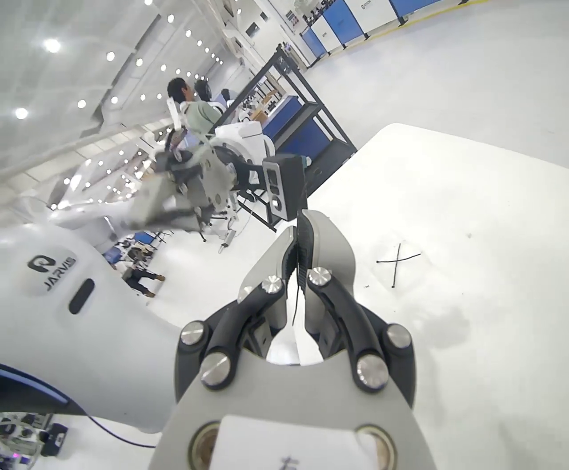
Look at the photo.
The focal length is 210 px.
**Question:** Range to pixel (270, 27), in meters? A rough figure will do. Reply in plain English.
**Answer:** In camera coordinates, pixel (270, 27) has a depth of 5.37 meters.

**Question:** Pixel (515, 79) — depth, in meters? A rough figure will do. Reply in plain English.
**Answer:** The distance between the lens and pixel (515, 79) is 1.31 meters.

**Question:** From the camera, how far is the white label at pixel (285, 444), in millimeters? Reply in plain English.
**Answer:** Relative to the camera, the white label at pixel (285, 444) sits at a depth of 45 millimeters.

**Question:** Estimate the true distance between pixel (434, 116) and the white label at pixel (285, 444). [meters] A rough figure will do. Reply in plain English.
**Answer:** A string stretched from pixel (434, 116) to the white label at pixel (285, 444) would measure 2.15 meters.

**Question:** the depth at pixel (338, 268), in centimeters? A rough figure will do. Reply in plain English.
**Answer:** From where the picture was taken, pixel (338, 268) is about 10 centimeters away.

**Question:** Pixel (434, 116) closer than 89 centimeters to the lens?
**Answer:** Nope

